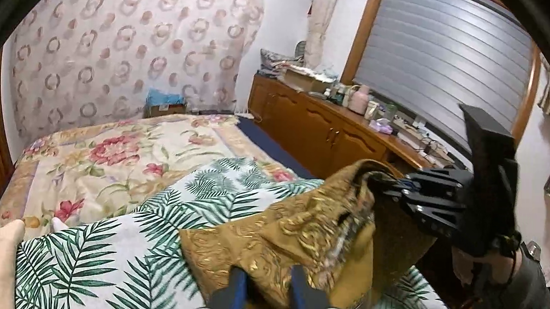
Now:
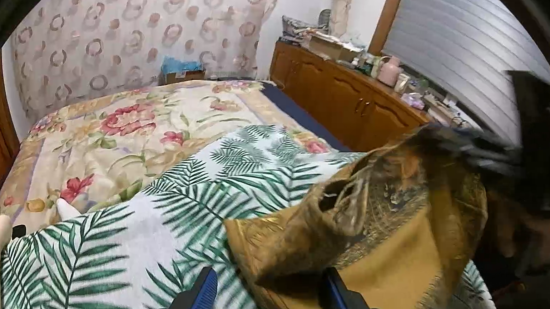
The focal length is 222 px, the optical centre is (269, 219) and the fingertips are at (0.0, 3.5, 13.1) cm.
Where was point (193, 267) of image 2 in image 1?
[158, 259]
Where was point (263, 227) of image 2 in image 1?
[204, 234]
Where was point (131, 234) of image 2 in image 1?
[118, 238]
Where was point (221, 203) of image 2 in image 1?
[179, 220]
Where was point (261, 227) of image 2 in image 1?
[203, 234]
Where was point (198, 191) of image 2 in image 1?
[165, 211]
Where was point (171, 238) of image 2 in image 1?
[144, 241]
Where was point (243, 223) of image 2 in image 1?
[191, 231]
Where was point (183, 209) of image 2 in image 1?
[154, 223]
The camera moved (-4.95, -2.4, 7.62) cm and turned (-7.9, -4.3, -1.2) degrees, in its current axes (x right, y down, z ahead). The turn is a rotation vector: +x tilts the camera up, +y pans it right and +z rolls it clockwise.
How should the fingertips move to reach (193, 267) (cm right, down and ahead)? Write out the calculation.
In image 1: (158, 259)
Lens distortion: too large to triangulate
Estimated depth ≈ 15.1 cm
Right of the camera ≈ -5.4 cm
Down from the camera ≈ 3.5 cm
Offset = (right, down, depth) − fingertips = (-5.4, 3.5, 15.1) − (0.0, 3.5, 13.1) = (-5.4, 0.0, 2.0) cm
Would the fingertips close on that exact spot? no
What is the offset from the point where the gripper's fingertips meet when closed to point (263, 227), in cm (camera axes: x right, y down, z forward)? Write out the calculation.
In image 1: (204, 234)
Lens distortion: too large to triangulate
Estimated depth ≈ 16.4 cm
Right of the camera = (x − centre x) × depth / focal length = (263 − 269) × 16.4 / 222 = -0.4 cm
Down from the camera = (y − centre y) × depth / focal length = (227 − 219) × 16.4 / 222 = 0.6 cm
Offset = (right, down, depth) − fingertips = (-0.4, 0.6, 16.4) − (0.0, 3.5, 13.1) = (-0.4, -2.9, 3.3) cm
Would the fingertips close on that exact spot? no
